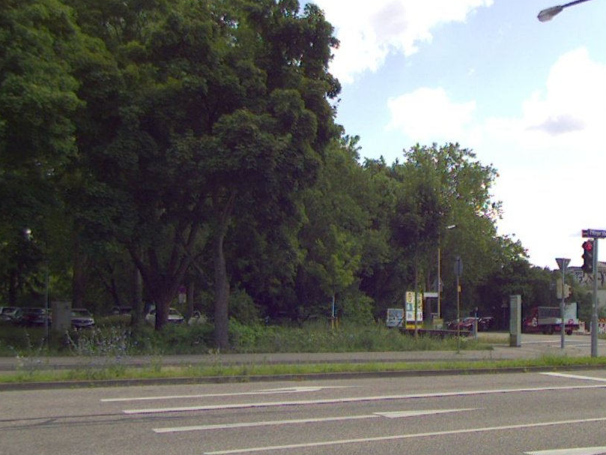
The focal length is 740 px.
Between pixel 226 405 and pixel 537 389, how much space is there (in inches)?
216

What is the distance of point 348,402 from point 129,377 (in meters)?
4.36

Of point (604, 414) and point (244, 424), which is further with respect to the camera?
point (604, 414)

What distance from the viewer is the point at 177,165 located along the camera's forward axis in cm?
2327

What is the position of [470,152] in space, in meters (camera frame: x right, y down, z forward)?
(15.89, -6.79, 69.84)

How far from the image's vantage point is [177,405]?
986cm

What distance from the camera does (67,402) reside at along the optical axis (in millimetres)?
9992

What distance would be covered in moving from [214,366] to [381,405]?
456 centimetres

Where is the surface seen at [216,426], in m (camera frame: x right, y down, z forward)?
(-0.99, 2.20, 8.38)

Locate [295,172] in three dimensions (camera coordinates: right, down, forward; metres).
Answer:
(-0.20, -1.66, 23.78)

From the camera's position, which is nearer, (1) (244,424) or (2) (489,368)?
(1) (244,424)

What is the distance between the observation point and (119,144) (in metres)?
23.6

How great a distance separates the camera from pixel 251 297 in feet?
153

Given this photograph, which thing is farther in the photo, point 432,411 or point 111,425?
point 432,411

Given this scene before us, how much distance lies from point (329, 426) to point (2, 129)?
695 inches

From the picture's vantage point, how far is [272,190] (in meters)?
25.3

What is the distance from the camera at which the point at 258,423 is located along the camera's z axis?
8689mm

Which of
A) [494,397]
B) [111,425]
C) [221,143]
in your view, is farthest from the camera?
[221,143]

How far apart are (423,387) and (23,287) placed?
71.0 metres

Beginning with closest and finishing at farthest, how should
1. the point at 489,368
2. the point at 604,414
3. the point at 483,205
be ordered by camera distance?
the point at 604,414 < the point at 489,368 < the point at 483,205

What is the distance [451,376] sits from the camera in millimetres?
14052

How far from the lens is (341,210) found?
62909mm

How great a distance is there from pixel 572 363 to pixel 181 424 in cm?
1224
